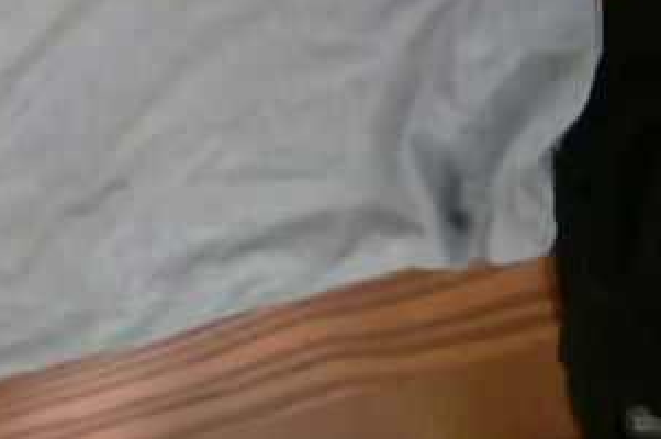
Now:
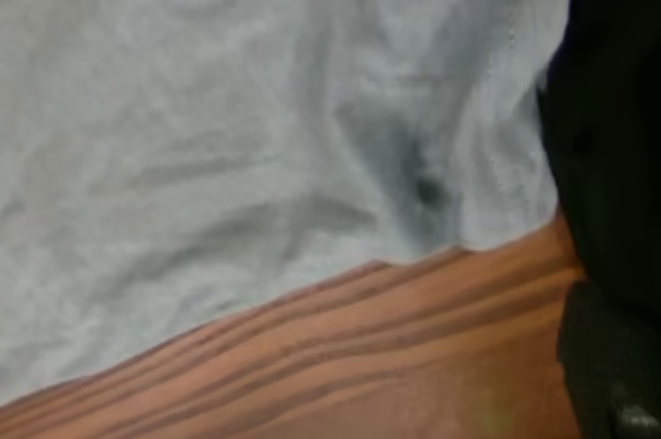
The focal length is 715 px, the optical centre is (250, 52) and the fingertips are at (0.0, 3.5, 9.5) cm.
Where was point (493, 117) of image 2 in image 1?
[523, 162]
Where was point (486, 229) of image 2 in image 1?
[505, 247]
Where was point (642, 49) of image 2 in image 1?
[635, 128]
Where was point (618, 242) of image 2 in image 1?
[593, 276]
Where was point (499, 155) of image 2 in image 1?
[523, 192]
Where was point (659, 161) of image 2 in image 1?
[633, 213]
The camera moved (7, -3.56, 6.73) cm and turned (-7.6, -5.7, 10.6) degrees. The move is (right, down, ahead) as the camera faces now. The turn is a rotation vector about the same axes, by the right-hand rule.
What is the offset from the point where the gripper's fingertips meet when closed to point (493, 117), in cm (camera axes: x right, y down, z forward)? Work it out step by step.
In image 1: (523, 162)
Lens distortion: small
Without the rotation = (523, 162) rotated by (7.6, 5.7, -10.6) degrees = (613, 9)
Parallax in x = 613 - 493 = 120 px
Pixels from centre = 613 - 250 = 363 px
Depth = (focal length × move right - pixels from centre × move ahead) / parallax = (715 × 7 - 363 × 6.73) / 120 = (5005 - 2442.99) / 120 = 2562.01 / 120 = 21.4 cm
Right of the camera = (x - centre x) × depth / focal length = (493 - 250) × 21.4 / 715 = 7.3 cm
Down from the camera = (y - centre y) × depth / focal length = (117 - 52) × 21.4 / 715 = 1.9 cm
From the fingertips = (right, down, depth) - fingertips = (7.3, 1.9, 21.4) - (0.0, 3.5, 9.5) = (7.3, -1.6, 11.9) cm
Is that point where the fingertips would close? no
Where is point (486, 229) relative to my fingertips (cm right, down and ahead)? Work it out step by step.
In image 1: (505, 247)
Lens distortion: small
Without the rotation = (505, 247) rotated by (7.6, 5.7, -10.6) degrees = (605, 97)
Parallax in y = 97 - 229 = -132 px
Pixels from centre = 97 - 52 = 45 px
Depth = (focal length × move down - pixels from centre × move ahead) / parallax = (715 × (-3.56) - 45 × 6.73) / (-132) = (-2545.4 - 302.85) / (-132) = -2848.25 / (-132) = 21.6 cm
Right of the camera = (x - centre x) × depth / focal length = (486 - 250) × 21.6 / 715 = 7.1 cm
Down from the camera = (y - centre y) × depth / focal length = (229 - 52) × 21.6 / 715 = 5.3 cm
From the fingertips = (right, down, depth) - fingertips = (7.1, 5.3, 21.6) - (0.0, 3.5, 9.5) = (7.1, 1.8, 12.1) cm
Is that point where the fingertips would close? no
